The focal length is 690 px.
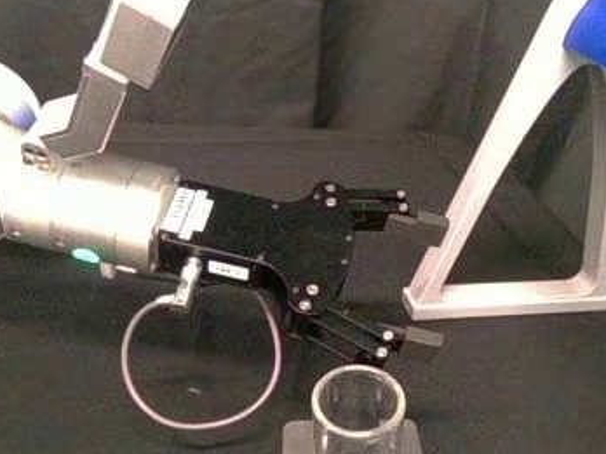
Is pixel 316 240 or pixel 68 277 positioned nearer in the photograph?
pixel 316 240

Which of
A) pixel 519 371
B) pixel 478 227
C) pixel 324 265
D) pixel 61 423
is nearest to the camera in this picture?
pixel 324 265

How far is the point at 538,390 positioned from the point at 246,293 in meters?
0.212

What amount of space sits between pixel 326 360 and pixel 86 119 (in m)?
0.231

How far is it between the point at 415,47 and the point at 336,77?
95 mm

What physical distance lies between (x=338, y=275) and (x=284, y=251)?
0.030 meters

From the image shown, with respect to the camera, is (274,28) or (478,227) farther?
(274,28)

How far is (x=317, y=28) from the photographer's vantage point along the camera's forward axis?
0.748 m

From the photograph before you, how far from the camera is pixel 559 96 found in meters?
0.829

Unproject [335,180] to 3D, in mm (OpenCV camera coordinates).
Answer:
(33, -48, 700)

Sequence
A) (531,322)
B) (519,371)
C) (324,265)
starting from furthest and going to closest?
1. (531,322)
2. (519,371)
3. (324,265)

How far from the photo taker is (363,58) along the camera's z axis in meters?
0.784

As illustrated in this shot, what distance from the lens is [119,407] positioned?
0.397 meters

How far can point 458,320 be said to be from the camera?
1.672 ft

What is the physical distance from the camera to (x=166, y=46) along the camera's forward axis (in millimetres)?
249

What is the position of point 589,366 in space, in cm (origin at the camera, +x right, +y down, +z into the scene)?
(20.1, 9.8, 48.2)

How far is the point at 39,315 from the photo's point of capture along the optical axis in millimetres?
458

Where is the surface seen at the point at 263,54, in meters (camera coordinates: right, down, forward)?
(-0.043, -0.191, 0.755)

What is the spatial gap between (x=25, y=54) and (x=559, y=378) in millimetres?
616

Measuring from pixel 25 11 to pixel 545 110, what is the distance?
1.986 feet

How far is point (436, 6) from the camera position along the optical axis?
2.483 ft

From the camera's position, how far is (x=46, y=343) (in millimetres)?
436

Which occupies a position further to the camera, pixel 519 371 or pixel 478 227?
pixel 478 227
